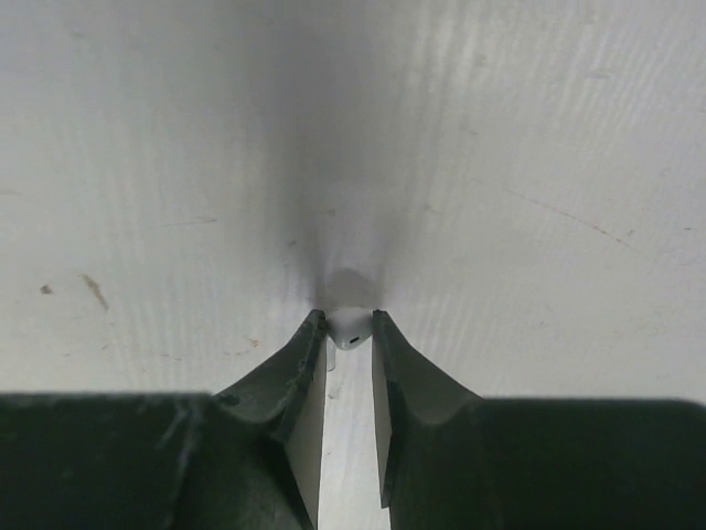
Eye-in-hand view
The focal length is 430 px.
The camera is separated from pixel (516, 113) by 117 mm.
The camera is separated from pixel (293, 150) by 120 mm.
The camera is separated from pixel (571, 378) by 183 mm.
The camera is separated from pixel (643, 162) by 127 mm.
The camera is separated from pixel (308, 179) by 125 mm.
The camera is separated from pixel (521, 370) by 179 mm.
